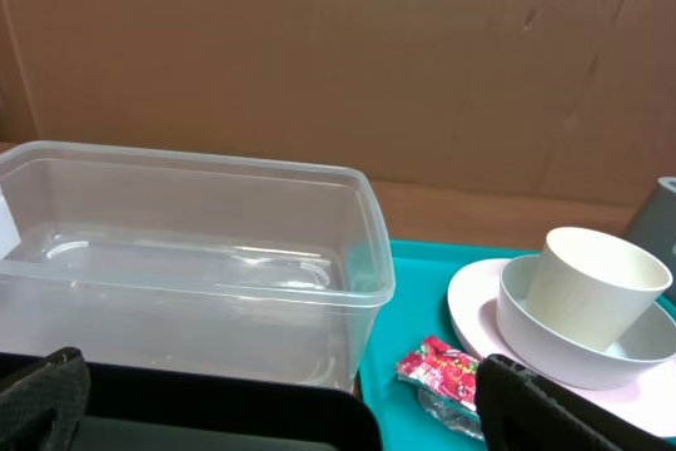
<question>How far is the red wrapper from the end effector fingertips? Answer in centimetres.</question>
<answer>23.3</answer>
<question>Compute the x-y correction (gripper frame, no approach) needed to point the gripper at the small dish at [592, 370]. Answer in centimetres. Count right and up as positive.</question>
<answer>[21.2, -13.7]</answer>
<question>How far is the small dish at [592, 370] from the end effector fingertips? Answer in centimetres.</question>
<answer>28.6</answer>
